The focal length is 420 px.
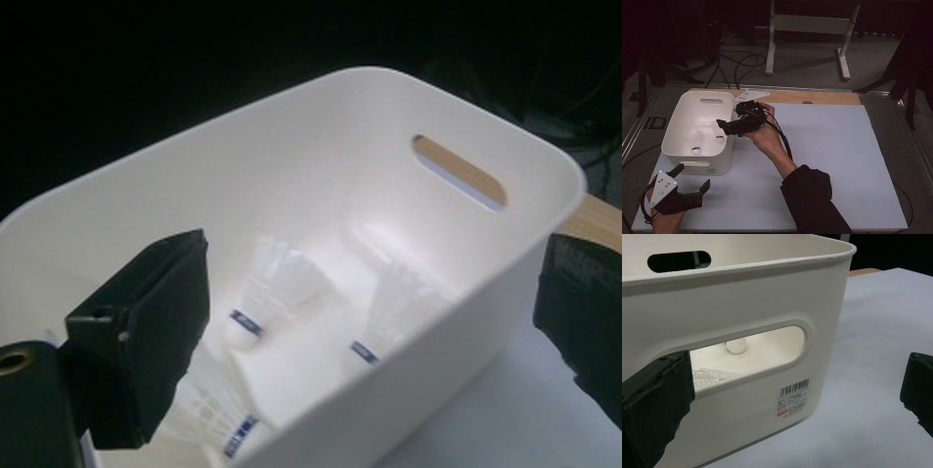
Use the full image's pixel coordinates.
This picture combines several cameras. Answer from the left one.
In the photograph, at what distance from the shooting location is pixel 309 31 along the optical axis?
49.32 inches

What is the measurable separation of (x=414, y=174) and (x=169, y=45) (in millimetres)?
988

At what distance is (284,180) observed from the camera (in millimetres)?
318

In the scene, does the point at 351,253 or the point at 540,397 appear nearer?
the point at 540,397

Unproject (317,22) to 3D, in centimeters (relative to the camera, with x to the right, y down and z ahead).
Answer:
(2.2, -62.6, 124.8)

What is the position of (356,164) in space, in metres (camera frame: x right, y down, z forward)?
(0.037, -0.056, 0.340)

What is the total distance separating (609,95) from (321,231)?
1.30m

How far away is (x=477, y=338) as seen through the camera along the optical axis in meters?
0.21

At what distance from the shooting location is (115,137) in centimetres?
116.5

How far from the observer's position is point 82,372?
65 millimetres

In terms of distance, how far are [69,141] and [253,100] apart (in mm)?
517

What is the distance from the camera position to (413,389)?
191 millimetres

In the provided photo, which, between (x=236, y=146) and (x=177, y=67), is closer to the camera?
(x=236, y=146)

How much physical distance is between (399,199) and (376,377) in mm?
210

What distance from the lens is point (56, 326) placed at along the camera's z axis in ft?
0.75

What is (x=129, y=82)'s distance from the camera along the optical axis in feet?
3.59

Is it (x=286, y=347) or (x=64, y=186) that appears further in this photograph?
(x=286, y=347)
